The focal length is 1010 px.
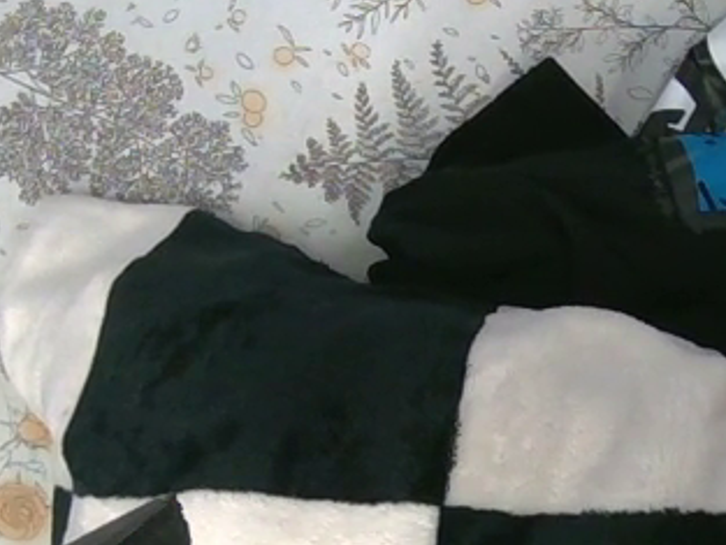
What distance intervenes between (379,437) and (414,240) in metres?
0.10

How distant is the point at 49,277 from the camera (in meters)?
0.43

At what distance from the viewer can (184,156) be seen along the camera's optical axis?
0.47 metres

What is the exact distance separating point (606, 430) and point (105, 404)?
0.18m

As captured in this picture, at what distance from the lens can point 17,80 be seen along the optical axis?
1.583 feet

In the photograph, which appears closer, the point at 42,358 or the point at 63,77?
the point at 42,358

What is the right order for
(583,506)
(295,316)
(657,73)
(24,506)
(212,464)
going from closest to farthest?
(583,506), (212,464), (295,316), (657,73), (24,506)

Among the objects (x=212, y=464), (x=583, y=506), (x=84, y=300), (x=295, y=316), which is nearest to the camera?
(x=583, y=506)

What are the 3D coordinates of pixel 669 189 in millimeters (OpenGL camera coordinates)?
(112, 30, -361)

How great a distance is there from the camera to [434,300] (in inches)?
14.33

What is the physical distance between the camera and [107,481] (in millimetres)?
341

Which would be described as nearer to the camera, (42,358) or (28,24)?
(42,358)

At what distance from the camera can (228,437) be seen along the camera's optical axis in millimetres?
323

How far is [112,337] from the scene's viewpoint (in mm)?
380

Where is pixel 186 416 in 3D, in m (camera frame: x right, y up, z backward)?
(-0.057, -0.048, -0.334)

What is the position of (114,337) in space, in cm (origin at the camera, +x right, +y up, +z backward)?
(-8.9, -2.5, -37.8)

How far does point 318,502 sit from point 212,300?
100mm

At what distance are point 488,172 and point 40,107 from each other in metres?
0.22

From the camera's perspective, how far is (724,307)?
0.37m

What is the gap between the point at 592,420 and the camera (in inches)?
11.60

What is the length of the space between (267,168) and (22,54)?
4.81 inches

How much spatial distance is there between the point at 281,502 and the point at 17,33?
28.0 centimetres

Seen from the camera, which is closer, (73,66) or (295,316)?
(295,316)
